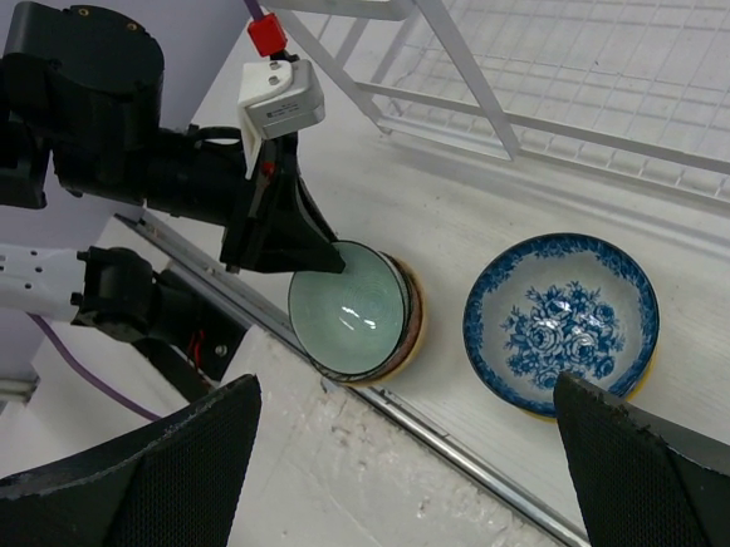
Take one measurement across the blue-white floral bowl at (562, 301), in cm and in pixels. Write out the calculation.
True size ≈ 11.5 cm
Edges: (468, 350), (653, 294)
Size in pixels = sqrt((653 - 468)^2 + (350 - 294)^2) = 193 px
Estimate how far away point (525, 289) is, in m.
0.344
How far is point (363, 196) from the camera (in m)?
0.542
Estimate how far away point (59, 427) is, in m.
0.700
